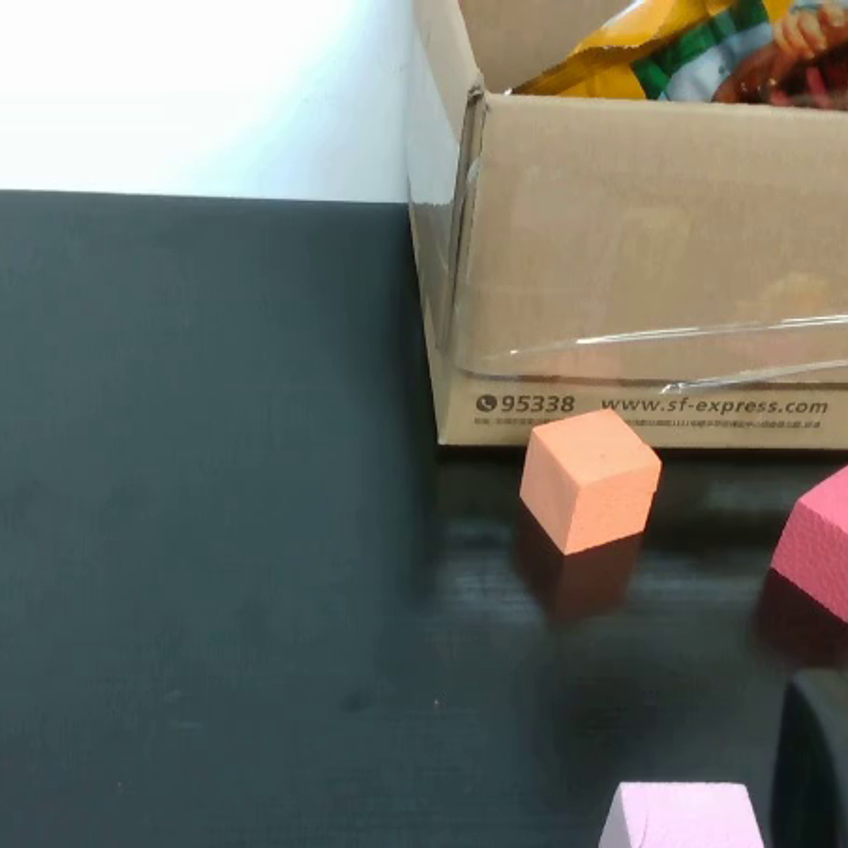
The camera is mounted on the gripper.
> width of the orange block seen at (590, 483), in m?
0.055 metres
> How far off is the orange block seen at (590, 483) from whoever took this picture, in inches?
15.8 inches
